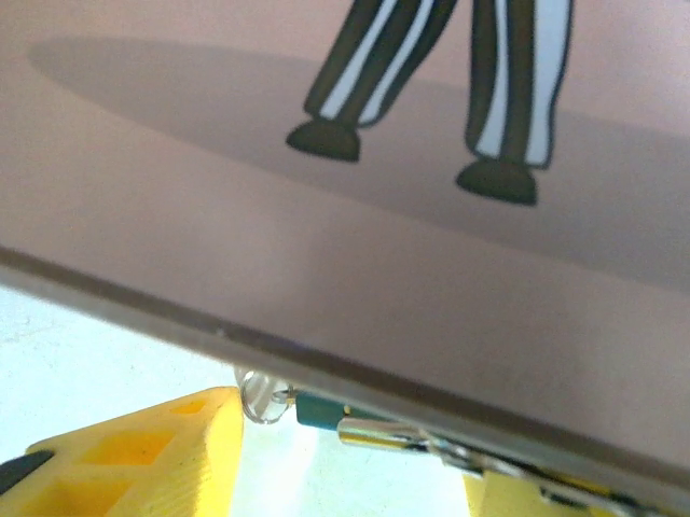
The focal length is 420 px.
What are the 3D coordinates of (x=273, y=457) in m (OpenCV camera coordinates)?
(-0.018, 0.054, 0.112)

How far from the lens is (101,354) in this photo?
0.121 metres

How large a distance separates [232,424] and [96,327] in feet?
0.205

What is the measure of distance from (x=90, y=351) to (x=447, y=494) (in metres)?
0.107

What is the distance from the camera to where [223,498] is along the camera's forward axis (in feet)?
0.272

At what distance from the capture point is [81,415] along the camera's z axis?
11.8 cm

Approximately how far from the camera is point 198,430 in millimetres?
71

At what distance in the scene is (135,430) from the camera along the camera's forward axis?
0.235ft

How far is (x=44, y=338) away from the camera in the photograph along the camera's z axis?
0.123m

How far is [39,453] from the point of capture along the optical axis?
64mm

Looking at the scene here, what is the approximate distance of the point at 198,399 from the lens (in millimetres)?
83

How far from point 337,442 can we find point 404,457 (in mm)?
18

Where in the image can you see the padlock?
(318, 409)

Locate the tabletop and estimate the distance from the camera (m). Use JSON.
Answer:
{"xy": [65, 324], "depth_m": 0.124}

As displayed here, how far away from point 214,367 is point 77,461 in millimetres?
56

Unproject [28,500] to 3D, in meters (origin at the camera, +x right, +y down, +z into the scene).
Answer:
(-0.040, 0.031, 0.053)

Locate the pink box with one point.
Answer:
(325, 162)

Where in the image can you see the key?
[394,437]
